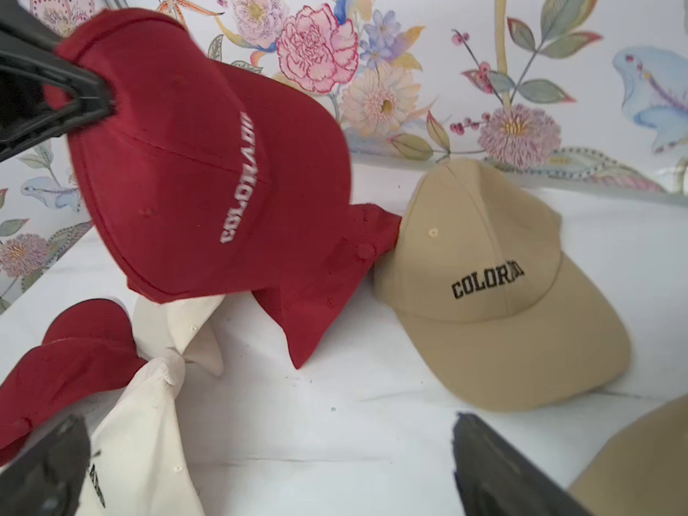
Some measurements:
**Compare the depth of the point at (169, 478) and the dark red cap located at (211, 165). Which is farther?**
point at (169, 478)

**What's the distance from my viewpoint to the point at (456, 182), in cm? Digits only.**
38.0

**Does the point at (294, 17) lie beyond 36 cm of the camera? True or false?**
True.

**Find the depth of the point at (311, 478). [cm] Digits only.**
35.5

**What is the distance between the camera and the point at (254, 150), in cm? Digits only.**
18.2

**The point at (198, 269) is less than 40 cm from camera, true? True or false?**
True.

